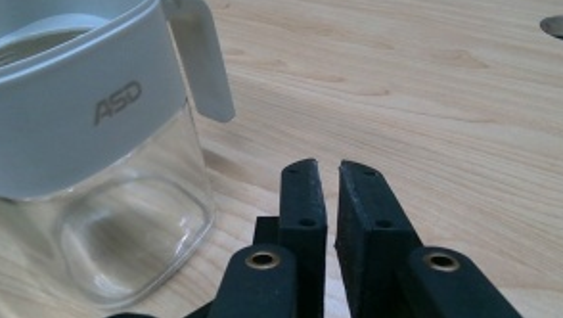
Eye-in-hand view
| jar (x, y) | (52, 135) |
